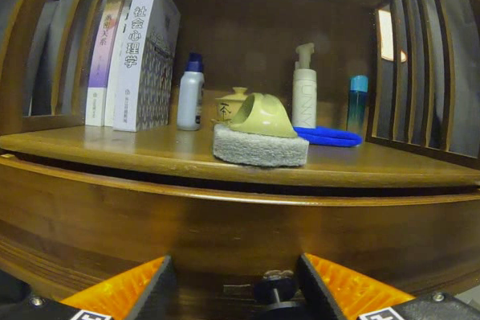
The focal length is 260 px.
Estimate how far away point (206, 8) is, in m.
0.490
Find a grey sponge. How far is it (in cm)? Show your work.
Position in the image: (240, 148)
Endpoints: (213, 141), (306, 157)
Size in the image = sqrt((306 - 213)^2 + (157 - 141)^2) = 94 px
Actual size ≈ 7.4 cm
Distance from the camera = focal length * actual size / size in the image = 260 * 7.4 / 94 = 20.5 cm
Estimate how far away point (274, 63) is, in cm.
51.8
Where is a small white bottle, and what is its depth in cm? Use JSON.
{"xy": [190, 88], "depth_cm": 39.1}
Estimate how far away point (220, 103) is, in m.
0.416
